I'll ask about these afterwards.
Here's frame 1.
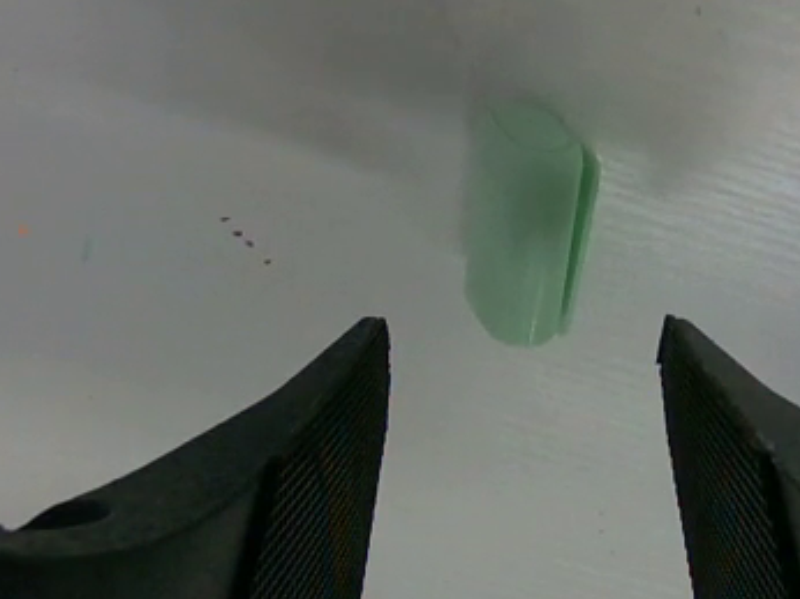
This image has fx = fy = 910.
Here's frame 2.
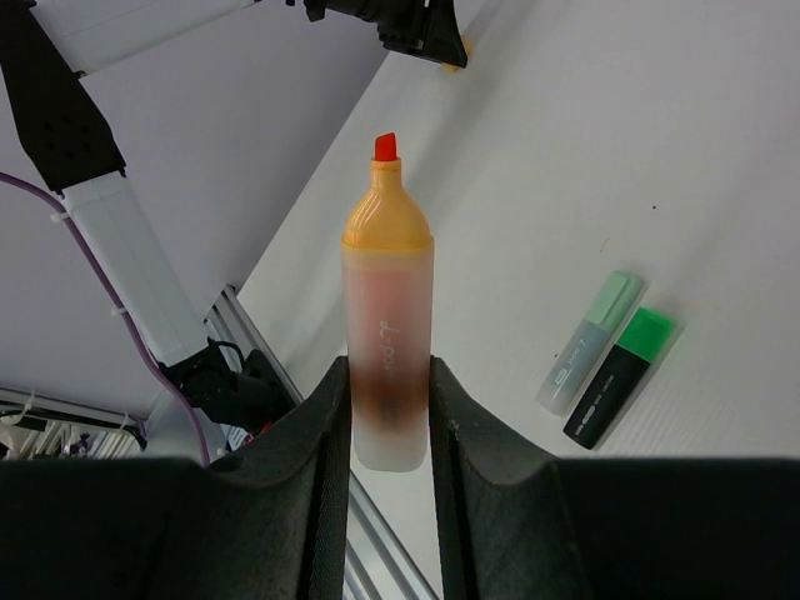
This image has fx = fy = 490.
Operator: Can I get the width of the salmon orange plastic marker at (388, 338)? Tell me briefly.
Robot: Close to 2.2 centimetres.
